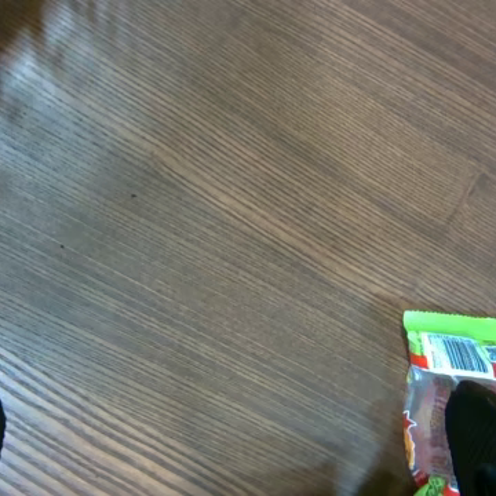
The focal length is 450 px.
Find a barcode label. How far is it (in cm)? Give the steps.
Pixel: (453, 353)
Endpoints: (425, 352), (487, 358)
Size in the image = sqrt((487 - 425)^2 + (358 - 352)^2) = 62 px
True size: about 3.7 cm
Distance from the camera = focal length * true size / size in the image = 450 * 3.7 / 62 = 26.9 cm
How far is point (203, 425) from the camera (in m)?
0.243
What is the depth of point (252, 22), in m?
0.248
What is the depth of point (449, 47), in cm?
26.0
